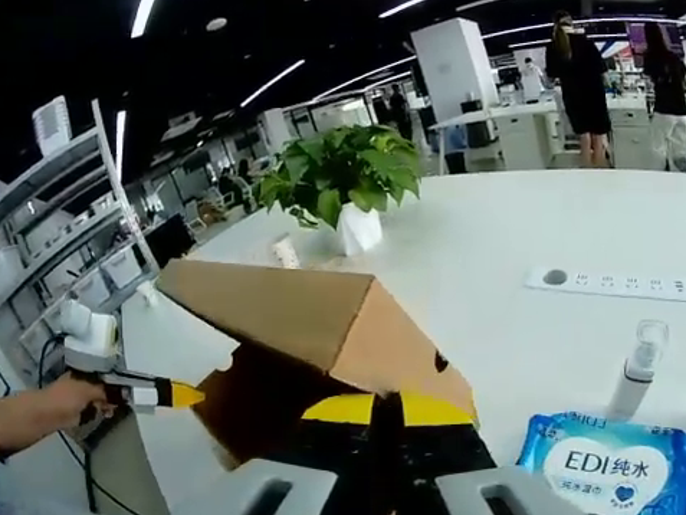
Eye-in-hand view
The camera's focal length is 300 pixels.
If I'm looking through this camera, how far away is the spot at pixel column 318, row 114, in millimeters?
That's 5759 millimeters.
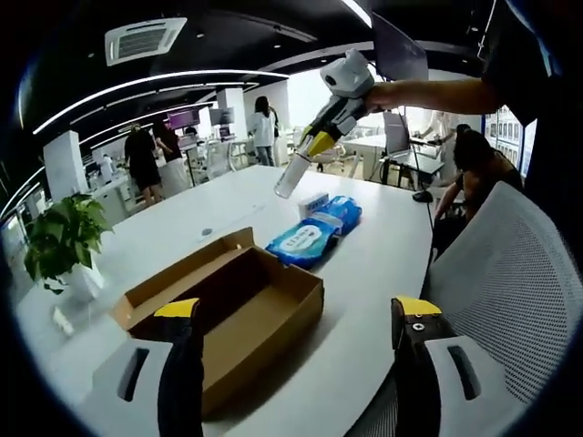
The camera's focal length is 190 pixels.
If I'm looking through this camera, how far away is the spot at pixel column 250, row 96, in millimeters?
That's 5933 millimeters.
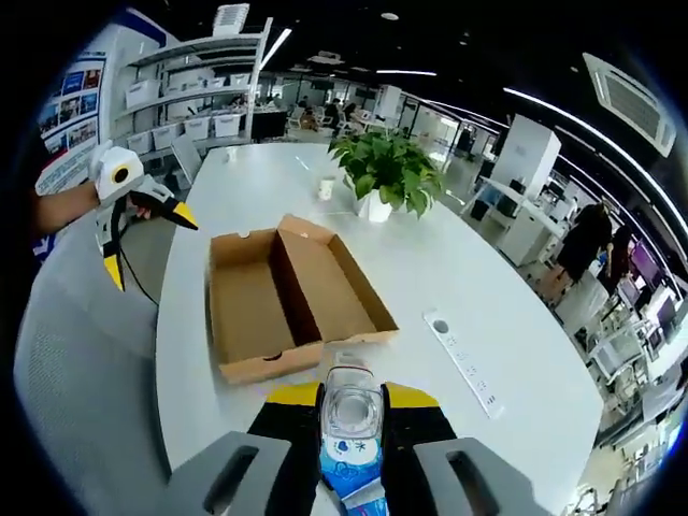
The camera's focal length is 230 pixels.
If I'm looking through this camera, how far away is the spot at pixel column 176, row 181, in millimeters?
That's 1729 millimeters.
